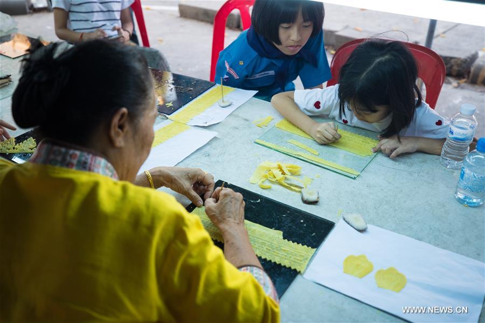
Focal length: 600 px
**How far does the red plastic chair at <422, 59> lie from the point of view of this shot? Answer in feet. Leave out the unit.**
6.7

**how long is the plastic water bottle at <459, 137>
Answer in feet. Leave out the unit.**
0.6

**Would a 0.4ft slot accommodate the plastic water bottle at <459, 137> widthwise?**
Yes

**Quick one: depth of the plastic water bottle at <459, 137>? Answer in feet. Leave out the unit.**
5.5

